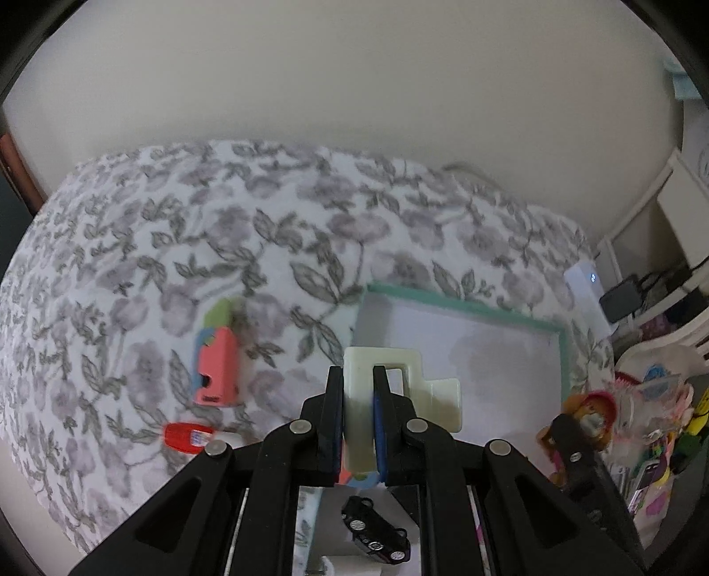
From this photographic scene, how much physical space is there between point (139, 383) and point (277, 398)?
0.498 ft

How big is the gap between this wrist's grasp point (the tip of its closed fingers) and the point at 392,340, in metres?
0.12

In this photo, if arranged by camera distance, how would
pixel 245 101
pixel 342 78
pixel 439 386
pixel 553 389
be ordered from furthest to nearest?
pixel 245 101 > pixel 342 78 > pixel 553 389 > pixel 439 386

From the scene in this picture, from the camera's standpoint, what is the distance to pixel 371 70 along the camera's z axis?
27.2 centimetres

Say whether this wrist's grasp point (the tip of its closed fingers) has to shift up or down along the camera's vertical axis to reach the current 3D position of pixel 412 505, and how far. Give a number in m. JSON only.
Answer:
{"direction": "down", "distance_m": 0.115}

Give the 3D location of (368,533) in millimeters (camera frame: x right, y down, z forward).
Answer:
(11, 167, 147)

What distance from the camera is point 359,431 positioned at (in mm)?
96

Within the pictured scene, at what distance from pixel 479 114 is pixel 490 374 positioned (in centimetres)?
35.3

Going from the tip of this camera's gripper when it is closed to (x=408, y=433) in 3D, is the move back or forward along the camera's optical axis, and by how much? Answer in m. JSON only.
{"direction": "back", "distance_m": 0.057}

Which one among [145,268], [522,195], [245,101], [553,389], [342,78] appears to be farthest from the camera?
[522,195]

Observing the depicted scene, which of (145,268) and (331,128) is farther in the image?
(331,128)

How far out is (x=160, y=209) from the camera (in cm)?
29.9

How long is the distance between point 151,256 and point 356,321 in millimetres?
263

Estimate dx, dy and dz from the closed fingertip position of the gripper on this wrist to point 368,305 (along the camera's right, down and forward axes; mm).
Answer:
(14, -34, 124)

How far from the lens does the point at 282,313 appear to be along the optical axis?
0.821 feet

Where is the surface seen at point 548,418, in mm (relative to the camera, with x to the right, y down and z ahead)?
(208, 121, 216)

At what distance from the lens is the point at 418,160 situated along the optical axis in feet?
1.27

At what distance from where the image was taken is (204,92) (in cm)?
30.9

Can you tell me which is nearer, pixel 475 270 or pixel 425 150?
pixel 475 270

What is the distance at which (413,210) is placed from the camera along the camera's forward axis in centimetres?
32.0

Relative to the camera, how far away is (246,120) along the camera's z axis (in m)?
0.36

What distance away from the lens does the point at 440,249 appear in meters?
0.30

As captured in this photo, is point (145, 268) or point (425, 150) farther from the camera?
point (425, 150)

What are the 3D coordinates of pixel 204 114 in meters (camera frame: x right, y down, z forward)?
(-0.269, -0.343, 0.347)

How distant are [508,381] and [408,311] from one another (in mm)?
125

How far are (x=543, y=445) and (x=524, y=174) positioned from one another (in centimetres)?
41.4

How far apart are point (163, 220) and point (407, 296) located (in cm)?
32.8
